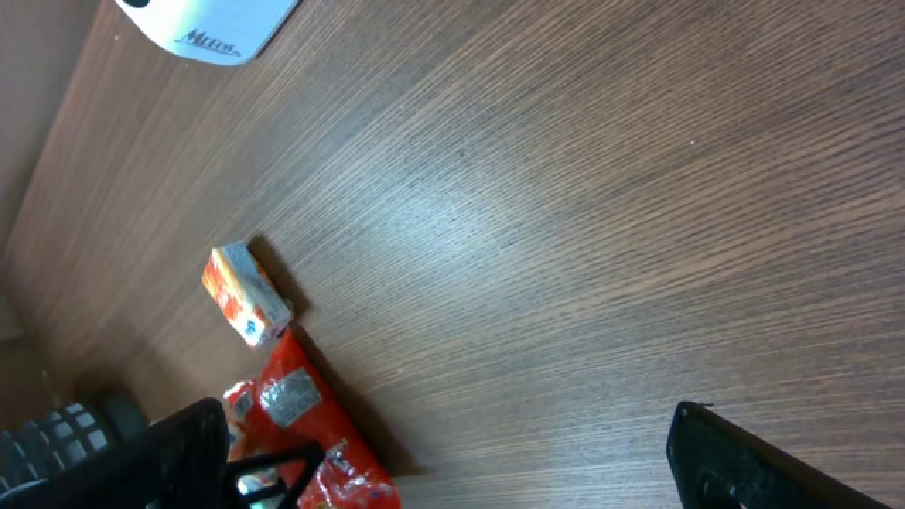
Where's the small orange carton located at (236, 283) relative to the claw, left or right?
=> left
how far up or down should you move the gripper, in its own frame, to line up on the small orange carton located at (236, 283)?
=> 3.5in down
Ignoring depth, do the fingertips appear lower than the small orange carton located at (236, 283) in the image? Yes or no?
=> yes
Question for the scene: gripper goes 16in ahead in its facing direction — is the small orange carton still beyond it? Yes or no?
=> no
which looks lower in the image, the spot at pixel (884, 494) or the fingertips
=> the spot at pixel (884, 494)
